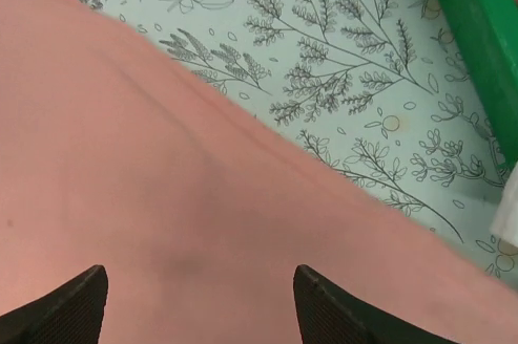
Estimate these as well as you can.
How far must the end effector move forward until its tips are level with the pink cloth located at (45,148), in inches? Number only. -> 5.2
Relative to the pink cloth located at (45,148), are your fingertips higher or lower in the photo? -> lower
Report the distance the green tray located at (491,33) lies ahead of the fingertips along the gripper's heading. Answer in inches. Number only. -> 3.6
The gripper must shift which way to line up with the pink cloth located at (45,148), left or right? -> left
